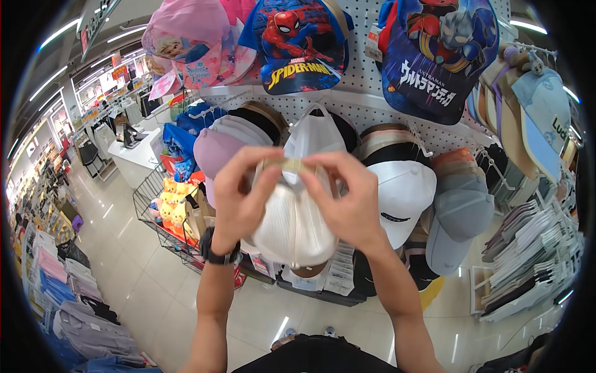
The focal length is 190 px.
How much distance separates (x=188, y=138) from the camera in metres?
0.531

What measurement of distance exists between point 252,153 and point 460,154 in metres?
0.542

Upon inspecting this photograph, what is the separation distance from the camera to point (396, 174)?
1.036 feet

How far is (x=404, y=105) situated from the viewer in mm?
224

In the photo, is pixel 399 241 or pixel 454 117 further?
pixel 399 241

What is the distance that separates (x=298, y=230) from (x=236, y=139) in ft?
0.980

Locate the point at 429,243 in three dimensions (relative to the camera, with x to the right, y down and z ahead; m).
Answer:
(0.352, 0.147, 0.412)

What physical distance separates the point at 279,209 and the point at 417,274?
649mm

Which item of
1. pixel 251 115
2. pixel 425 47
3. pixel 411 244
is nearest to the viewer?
pixel 425 47

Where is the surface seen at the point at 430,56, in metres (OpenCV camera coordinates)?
(0.162, -0.163, 0.149)

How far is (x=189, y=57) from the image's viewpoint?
0.252 m

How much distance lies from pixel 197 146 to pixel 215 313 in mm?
375

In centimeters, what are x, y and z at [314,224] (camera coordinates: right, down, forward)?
(2.1, 4.7, 25.2)

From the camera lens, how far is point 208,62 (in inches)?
11.37

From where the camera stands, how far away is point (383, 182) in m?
0.335

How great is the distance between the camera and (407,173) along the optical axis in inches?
11.97

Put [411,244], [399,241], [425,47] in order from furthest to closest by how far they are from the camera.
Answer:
[411,244] → [399,241] → [425,47]

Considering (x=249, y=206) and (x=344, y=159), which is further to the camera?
(x=249, y=206)

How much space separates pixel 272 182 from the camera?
235 millimetres

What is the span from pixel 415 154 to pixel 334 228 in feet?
0.695

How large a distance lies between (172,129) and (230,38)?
1.195 feet

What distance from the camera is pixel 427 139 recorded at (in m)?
0.479
